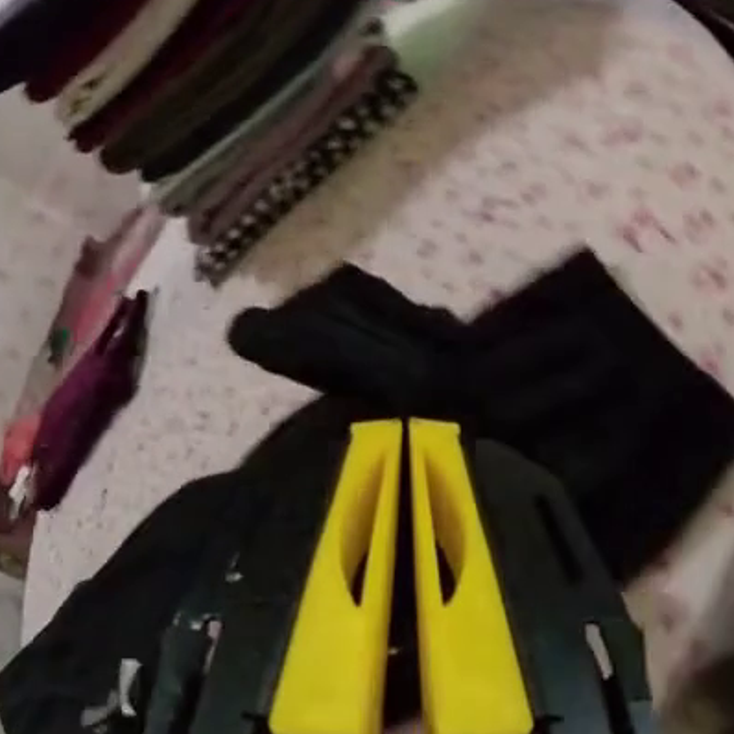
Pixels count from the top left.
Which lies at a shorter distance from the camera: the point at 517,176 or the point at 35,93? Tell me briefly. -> The point at 517,176 is in front.
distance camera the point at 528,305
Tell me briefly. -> The camera is 35.0 centimetres from the point at 528,305.
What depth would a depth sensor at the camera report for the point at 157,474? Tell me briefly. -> Roughly 71.7 centimetres.
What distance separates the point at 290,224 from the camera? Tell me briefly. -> The camera is 78.1 centimetres from the point at 290,224.
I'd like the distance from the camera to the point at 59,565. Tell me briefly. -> It's roughly 92.3 centimetres from the lens.
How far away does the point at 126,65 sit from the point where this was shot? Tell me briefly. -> It's 61.6 centimetres away.
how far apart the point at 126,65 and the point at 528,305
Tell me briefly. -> Looks like 63.4 centimetres.
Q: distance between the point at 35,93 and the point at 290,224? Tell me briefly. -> The distance is about 43.1 centimetres.
